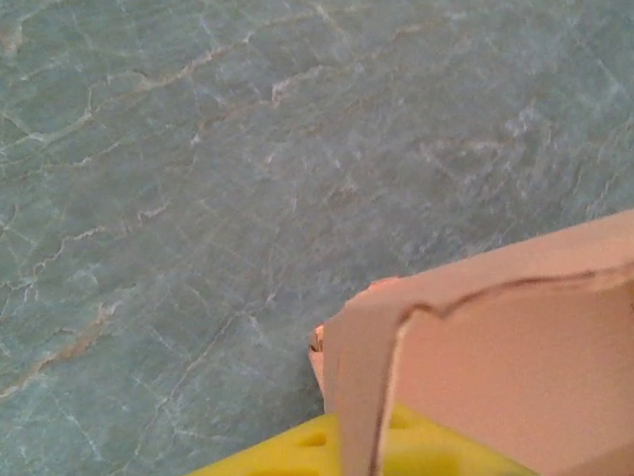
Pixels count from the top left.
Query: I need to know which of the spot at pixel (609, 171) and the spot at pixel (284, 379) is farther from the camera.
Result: spot at pixel (609, 171)
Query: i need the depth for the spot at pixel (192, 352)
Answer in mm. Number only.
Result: 218
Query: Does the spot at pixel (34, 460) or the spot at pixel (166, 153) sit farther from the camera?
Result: spot at pixel (166, 153)
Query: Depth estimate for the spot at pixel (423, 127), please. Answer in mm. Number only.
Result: 271
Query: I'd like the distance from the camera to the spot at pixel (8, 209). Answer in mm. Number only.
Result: 234
